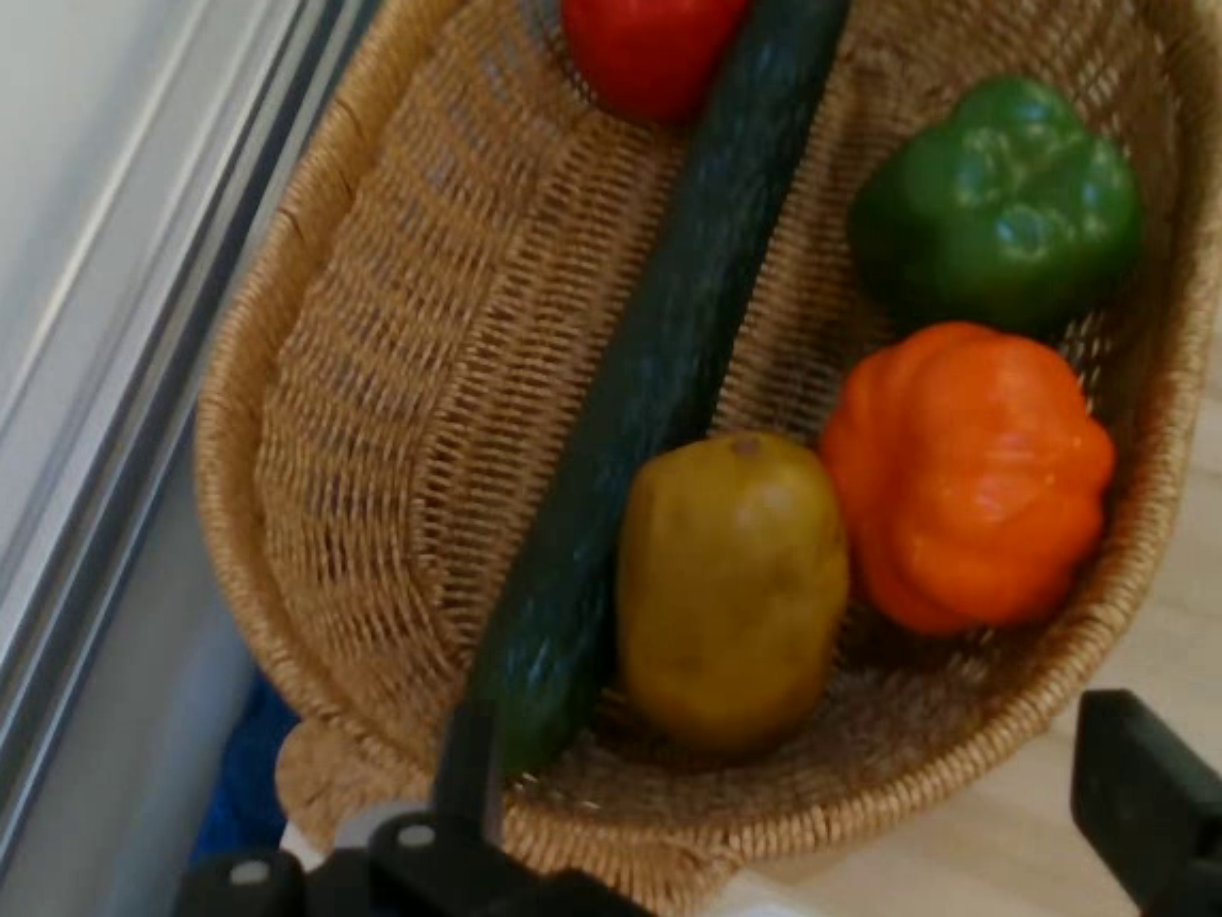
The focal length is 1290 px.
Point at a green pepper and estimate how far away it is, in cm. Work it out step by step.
Location: (1001, 203)
Endpoints: (921, 132), (1075, 318)
Size in the image = sqrt((1075 - 921)^2 + (318 - 132)^2) = 241 px
Physical size ≈ 6.9 cm
Depth = focal length * physical size / size in the image = 1290 * 6.9 / 241 = 36.9 cm
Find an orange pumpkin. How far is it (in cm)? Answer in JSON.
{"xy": [971, 472], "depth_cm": 32.1}
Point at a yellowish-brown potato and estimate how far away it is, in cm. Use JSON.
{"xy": [732, 587], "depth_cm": 31.9}
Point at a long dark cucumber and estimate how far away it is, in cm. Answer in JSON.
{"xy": [679, 342], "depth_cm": 38.3}
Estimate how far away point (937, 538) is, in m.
0.325
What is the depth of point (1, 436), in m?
0.503
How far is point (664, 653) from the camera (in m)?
0.328
